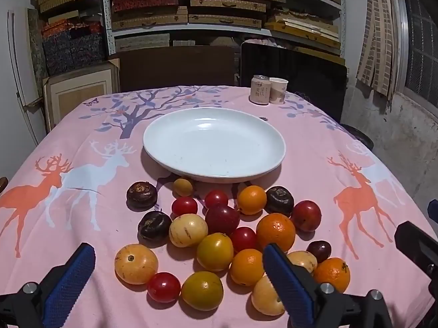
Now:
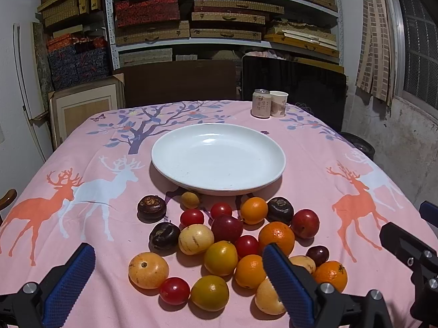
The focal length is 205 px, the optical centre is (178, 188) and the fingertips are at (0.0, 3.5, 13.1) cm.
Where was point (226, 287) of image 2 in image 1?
[220, 285]
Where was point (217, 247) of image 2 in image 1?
[211, 239]
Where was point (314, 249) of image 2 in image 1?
[315, 243]
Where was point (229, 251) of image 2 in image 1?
[225, 244]
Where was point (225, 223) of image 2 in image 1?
[220, 212]
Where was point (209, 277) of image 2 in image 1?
[202, 273]
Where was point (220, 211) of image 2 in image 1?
[215, 200]
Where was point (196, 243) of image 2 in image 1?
[188, 235]
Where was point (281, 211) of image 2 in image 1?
[281, 201]
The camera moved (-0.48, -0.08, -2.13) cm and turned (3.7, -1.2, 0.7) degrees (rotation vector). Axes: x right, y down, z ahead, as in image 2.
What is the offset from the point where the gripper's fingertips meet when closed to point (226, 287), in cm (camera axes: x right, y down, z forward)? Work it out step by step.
Match in image 1: (220, 285)
Lens distortion: too large to triangulate
Depth by eye ≈ 17.7 cm
Right of the camera ≈ 4.7 cm
Down from the camera ≈ 9.6 cm
From the fingertips = (right, down, depth) − fingertips = (4.7, 9.6, 17.7) − (0.0, 3.5, 13.1) = (4.7, 6.1, 4.6) cm
Between the fingers? no
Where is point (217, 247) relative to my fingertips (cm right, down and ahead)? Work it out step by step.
Match in image 1: (211, 239)
Lens distortion: small
Without the rotation = (211, 239) rotated by (-3.7, 1.2, -0.7) degrees = (217, 253)
Shift in y = 253 − 247 = 6 px, too small to triangulate
Depth by eye ≈ 20.9 cm
Right of the camera ≈ 4.2 cm
Down from the camera ≈ 6.2 cm
From the fingertips = (right, down, depth) − fingertips = (4.2, 6.2, 20.9) − (0.0, 3.5, 13.1) = (4.2, 2.7, 7.8) cm
Between the fingers? no
